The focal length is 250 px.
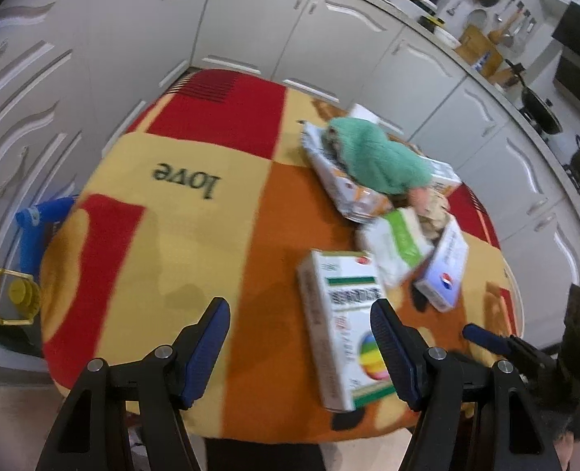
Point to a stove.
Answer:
(577, 182)

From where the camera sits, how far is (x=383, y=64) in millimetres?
1008

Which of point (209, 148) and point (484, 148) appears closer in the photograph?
point (209, 148)

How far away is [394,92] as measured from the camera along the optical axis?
1137 millimetres

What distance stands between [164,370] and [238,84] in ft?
1.076

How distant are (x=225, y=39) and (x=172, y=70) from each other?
1.040 feet

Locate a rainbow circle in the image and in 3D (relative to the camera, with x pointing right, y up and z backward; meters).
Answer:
[370,359], at (0.049, -0.076, -0.137)

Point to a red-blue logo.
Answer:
(447, 280)

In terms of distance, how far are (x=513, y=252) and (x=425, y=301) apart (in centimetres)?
81.5

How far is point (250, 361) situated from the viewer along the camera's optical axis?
0.140 m

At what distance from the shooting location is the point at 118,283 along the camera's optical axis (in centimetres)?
13.1

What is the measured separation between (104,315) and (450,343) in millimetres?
293

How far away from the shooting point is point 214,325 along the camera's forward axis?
96mm

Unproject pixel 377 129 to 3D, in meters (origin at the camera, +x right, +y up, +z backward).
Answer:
(0.082, 0.101, -0.215)

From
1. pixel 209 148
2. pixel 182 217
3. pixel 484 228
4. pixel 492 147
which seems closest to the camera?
pixel 182 217

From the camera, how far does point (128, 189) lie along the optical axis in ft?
0.540

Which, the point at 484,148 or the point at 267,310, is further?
the point at 484,148

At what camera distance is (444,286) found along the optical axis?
21.0 centimetres

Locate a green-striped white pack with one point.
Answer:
[402,240]

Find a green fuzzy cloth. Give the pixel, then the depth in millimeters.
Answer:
(373, 153), 204 millimeters

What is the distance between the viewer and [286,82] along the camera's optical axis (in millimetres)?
1159

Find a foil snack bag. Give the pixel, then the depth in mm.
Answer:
(344,182), 203 mm

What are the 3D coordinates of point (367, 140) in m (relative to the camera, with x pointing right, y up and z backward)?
(0.069, 0.086, -0.209)
